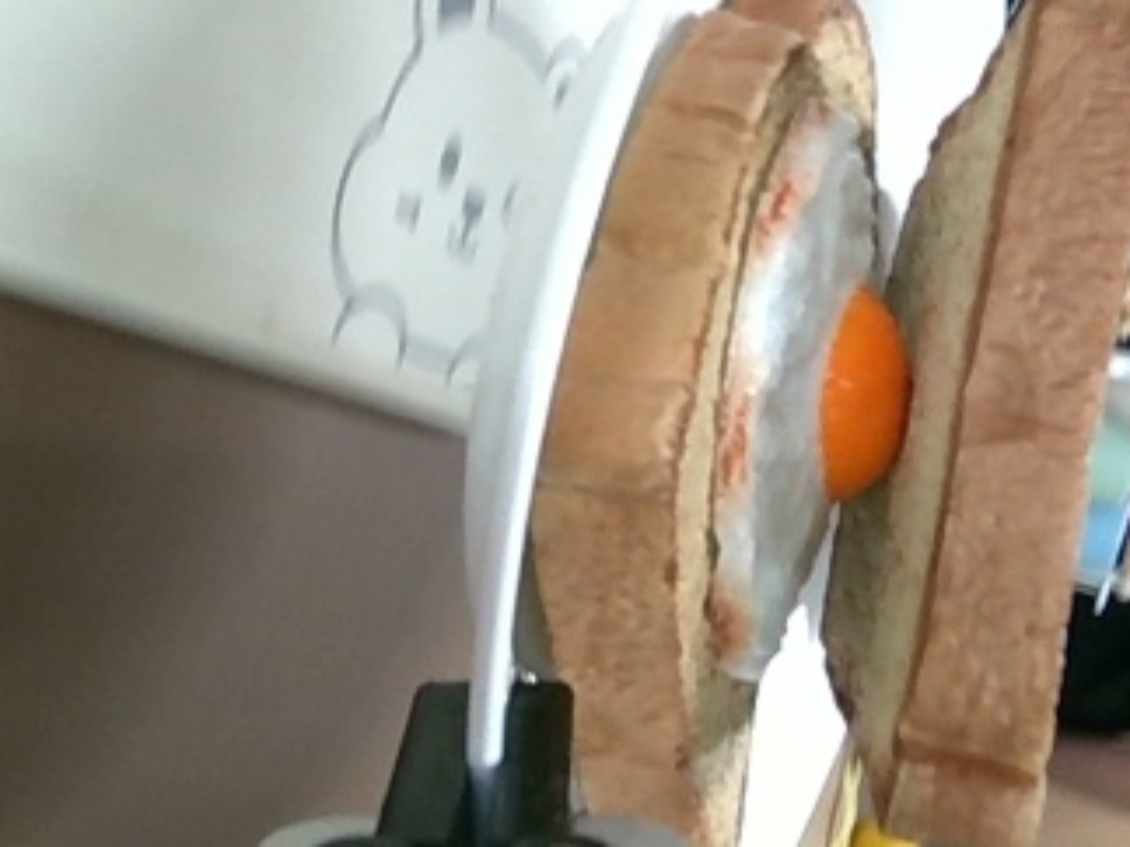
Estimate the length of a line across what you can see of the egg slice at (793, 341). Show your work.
True size ≈ 7.8 cm
Edges: (735, 674), (834, 109)
Size in the image = √((834 - 735)² + (674 - 109)²) = 574 px
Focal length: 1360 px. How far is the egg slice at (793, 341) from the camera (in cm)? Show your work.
Depth = focal length · true size / size in the image = 1360 · 7.8 / 574 = 18.5 cm
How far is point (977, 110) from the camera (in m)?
0.193
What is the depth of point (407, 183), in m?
0.310
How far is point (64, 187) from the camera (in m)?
0.219
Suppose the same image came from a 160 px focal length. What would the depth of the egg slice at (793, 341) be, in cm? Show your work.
Depth = focal length · true size / size in the image = 160 · 7.8 / 574 = 2.2 cm
